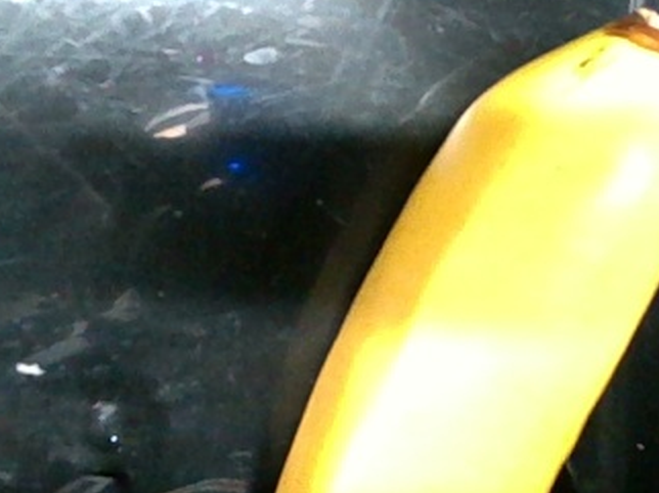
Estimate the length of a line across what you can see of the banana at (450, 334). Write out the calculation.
Physical size ≈ 3.8 cm
Edge pixels: (361, 289), (594, 408)
Size in the image = √((594 - 361)² + (408 - 289)²) = 262 px
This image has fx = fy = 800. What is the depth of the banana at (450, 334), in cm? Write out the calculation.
Distance = focal length × physical size / size in the image = 800 × 3.8 / 262 = 11.6 cm
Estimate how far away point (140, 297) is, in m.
0.137
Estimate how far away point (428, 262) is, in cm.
10.9
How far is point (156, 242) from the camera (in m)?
0.136
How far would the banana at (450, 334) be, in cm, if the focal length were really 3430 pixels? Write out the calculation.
Distance = focal length × physical size / size in the image = 3430 × 3.8 / 262 = 49.7 cm
